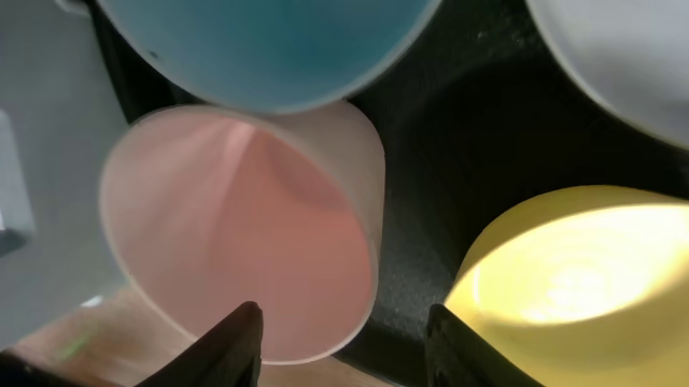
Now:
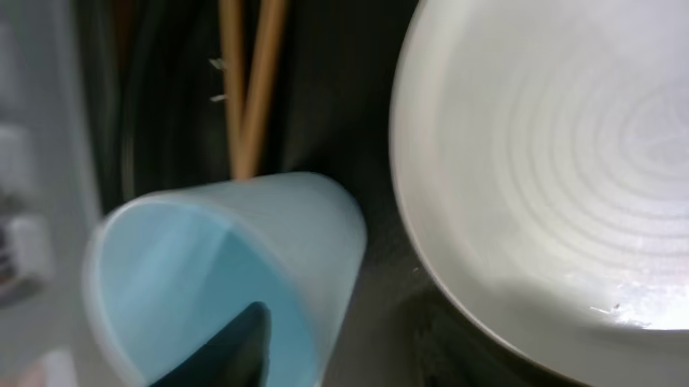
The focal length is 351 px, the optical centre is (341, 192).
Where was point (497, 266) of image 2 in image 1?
[588, 25]
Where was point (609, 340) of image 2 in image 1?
out of view
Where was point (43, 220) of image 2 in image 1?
out of view
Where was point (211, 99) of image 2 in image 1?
out of view
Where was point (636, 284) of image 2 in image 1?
out of view
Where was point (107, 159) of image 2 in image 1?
out of view
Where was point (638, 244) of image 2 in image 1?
out of view
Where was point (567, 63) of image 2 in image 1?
out of view
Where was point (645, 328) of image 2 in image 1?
out of view
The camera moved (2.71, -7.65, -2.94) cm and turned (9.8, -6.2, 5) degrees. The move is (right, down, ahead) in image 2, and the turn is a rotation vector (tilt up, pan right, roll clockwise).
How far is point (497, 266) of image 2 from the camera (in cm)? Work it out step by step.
Same point in image 1: (588, 25)
Lens distortion: small
Corrected for the turn = (588, 25) rotated by (-9.8, 6.2, -5) degrees = (615, 61)
Shift in y = 61 - 266 = -205 px
Pixels from centre = 61 - 192 = -131 px
Depth = (focal length * move down - pixels from centre * move ahead) / shift = (351 * (-7.65) - (-131) * (-2.94)) / (-205) = (-2685.15 - 385.14) / (-205) = -3070.29 / (-205) = 15.0 cm
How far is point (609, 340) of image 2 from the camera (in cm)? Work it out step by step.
Same point in image 1: out of view, so can't triangulate
Depth by eye: about 13.6 cm
